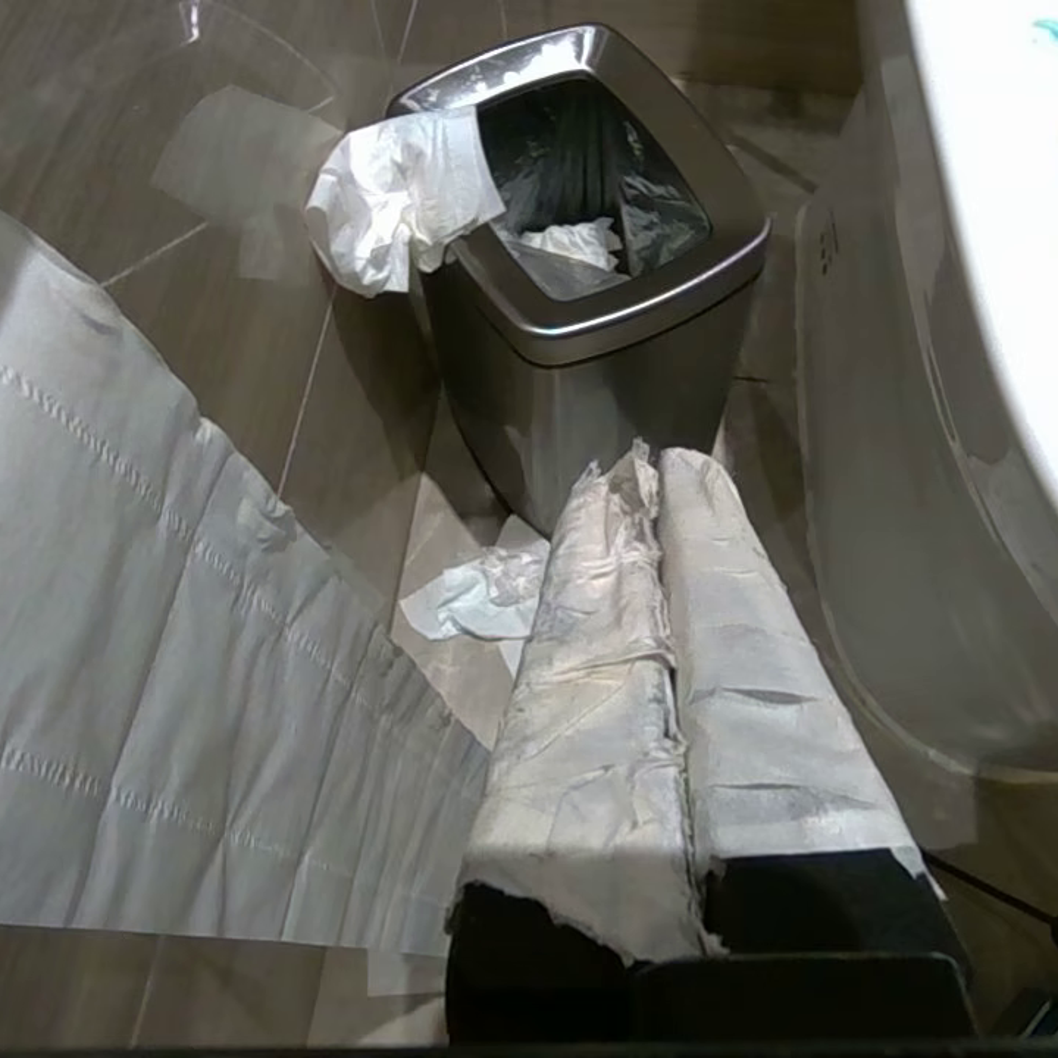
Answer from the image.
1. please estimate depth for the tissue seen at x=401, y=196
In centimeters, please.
53.6
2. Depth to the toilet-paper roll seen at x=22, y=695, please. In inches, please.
5.8
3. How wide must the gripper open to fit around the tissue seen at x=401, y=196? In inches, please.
4.1
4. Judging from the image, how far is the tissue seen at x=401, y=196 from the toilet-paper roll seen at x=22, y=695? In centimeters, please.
44.5
